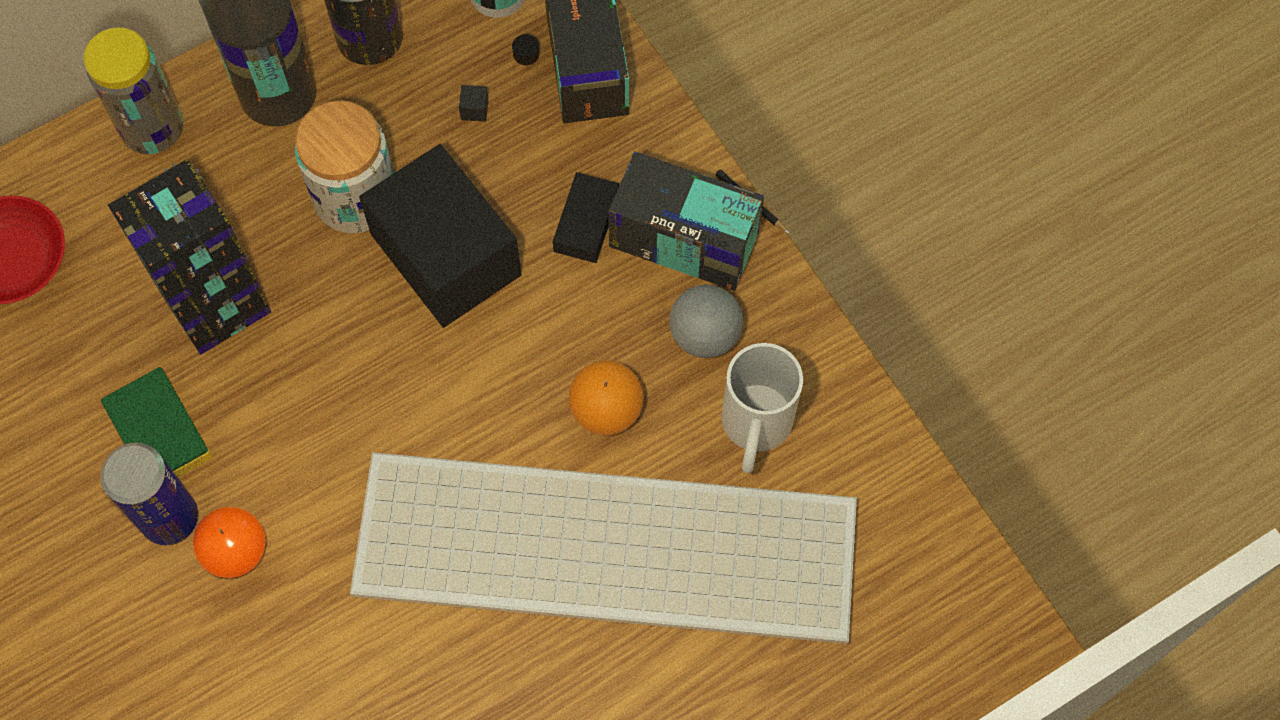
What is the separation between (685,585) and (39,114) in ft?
3.656

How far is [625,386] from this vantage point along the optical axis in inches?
63.68

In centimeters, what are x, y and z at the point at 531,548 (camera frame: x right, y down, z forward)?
(-9.5, 16.5, 160.6)

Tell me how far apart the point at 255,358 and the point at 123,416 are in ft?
0.423

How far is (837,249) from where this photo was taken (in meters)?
2.420

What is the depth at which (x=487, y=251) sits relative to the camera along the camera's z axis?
5.369 feet

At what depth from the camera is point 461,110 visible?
1761mm

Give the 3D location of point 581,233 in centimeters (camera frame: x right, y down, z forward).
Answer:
(-5.4, -11.8, 170.8)

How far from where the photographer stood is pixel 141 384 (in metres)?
1.651

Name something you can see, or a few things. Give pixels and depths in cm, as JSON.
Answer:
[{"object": "ball", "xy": [706, 321], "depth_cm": 163.4}]

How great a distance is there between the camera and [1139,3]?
2.559 m

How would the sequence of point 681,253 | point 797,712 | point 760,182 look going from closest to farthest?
point 797,712 → point 681,253 → point 760,182

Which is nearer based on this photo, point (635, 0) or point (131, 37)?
point (131, 37)

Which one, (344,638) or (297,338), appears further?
(297,338)

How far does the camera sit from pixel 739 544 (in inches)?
63.31

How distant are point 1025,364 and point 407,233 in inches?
39.91

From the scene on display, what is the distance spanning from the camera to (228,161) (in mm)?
1762

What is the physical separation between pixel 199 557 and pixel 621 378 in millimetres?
395
